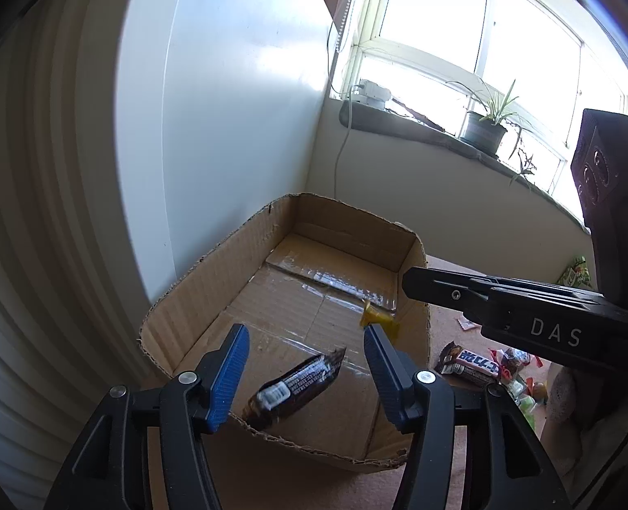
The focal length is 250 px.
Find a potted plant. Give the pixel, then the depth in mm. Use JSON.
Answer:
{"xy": [485, 130], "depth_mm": 564}

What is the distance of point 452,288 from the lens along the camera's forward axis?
0.359ft

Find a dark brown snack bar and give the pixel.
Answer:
(295, 387)

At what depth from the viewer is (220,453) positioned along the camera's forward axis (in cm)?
11.6

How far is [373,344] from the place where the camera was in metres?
0.101

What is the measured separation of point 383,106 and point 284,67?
1.791 feet

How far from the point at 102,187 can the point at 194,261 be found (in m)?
0.120

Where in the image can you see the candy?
[377,319]

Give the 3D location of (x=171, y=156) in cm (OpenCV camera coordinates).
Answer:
(-8.8, -6.2, 13.0)

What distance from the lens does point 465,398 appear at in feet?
0.207

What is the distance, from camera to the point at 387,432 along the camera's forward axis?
13.1 centimetres

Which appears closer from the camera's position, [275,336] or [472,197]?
[275,336]

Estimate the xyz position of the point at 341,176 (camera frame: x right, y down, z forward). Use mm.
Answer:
(81, -226, 699)

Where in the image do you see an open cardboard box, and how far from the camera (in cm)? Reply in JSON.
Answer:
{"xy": [189, 311], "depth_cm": 16.3}

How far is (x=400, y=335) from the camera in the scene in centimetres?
21.1

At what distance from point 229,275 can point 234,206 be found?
0.089m

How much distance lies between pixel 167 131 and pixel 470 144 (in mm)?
811

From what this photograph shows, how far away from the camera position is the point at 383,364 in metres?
0.085

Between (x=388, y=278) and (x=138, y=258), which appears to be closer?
(x=138, y=258)

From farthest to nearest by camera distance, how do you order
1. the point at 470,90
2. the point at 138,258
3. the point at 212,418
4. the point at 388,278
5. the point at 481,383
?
1. the point at 470,90
2. the point at 388,278
3. the point at 481,383
4. the point at 138,258
5. the point at 212,418

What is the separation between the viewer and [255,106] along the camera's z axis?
22.5 cm
